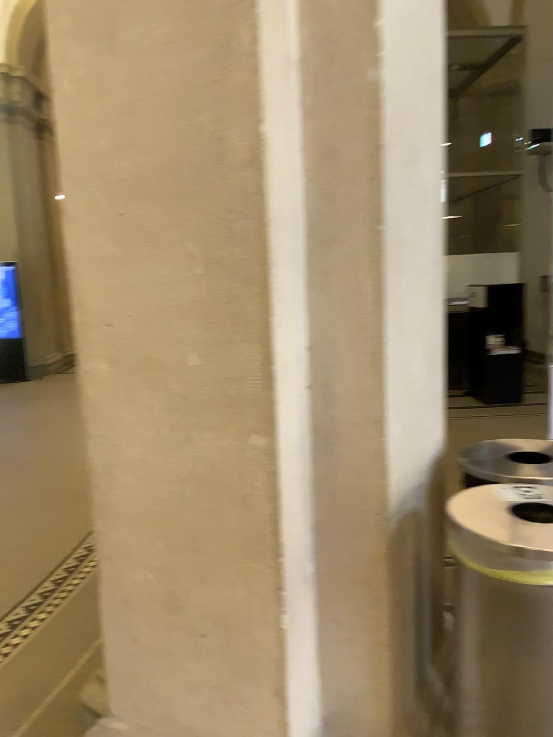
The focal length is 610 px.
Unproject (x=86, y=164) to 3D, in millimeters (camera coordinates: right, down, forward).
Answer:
(-430, -455, 1375)

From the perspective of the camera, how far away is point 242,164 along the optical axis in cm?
120

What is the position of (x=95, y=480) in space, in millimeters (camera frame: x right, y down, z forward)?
(-451, 283, 1512)

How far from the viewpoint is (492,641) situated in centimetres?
138

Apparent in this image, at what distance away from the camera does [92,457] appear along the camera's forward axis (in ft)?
4.90

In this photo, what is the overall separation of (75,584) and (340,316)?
2.20 meters

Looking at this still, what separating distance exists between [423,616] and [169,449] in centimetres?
86

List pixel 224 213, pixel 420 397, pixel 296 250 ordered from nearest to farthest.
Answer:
1. pixel 224 213
2. pixel 296 250
3. pixel 420 397

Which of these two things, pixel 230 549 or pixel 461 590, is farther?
pixel 461 590

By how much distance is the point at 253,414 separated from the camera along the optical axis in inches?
50.1

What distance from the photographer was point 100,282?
1.40 m

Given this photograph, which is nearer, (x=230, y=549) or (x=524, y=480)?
(x=230, y=549)

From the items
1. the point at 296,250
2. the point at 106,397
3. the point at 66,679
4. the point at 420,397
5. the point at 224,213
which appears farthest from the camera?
the point at 66,679

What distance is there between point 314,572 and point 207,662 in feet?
1.06

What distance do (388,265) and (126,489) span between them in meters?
0.80

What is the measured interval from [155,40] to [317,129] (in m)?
0.37

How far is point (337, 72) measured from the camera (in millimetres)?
1267

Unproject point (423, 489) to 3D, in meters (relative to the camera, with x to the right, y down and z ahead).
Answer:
(0.39, 0.33, 1.62)

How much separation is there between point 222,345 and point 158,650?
0.79 meters

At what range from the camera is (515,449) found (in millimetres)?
1761

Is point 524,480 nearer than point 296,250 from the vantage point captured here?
No

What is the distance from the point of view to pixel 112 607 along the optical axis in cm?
156

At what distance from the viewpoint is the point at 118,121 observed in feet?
4.31
